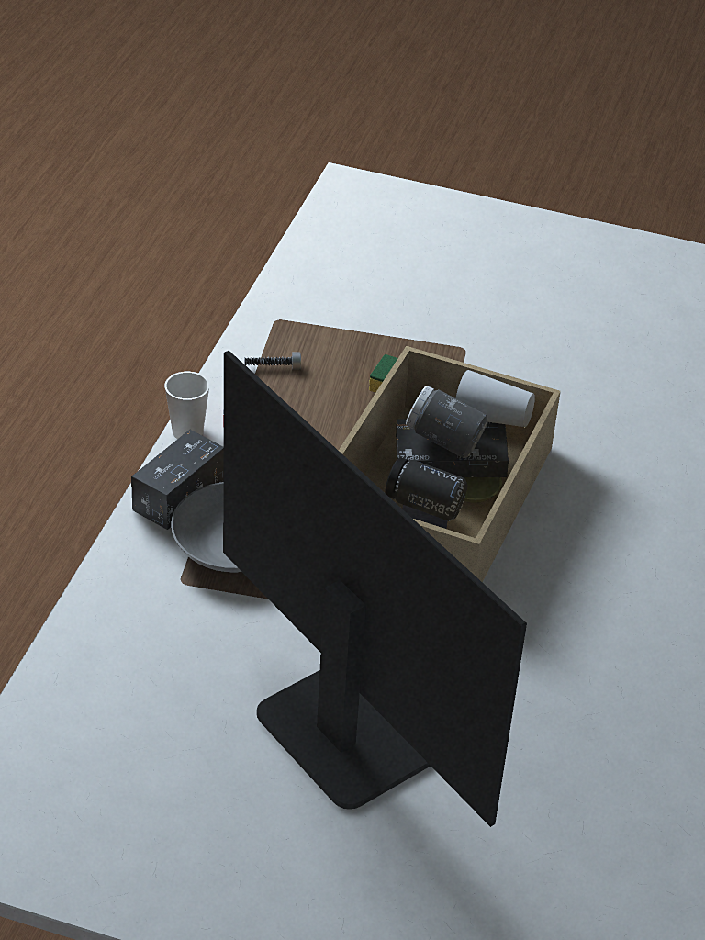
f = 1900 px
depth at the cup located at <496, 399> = 293 cm
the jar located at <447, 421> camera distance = 287 cm
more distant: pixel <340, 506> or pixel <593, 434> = Pixel <593, 434>
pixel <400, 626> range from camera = 234 cm
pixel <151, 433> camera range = 419 cm
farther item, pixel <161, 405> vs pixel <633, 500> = Pixel <161, 405>
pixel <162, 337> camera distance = 445 cm
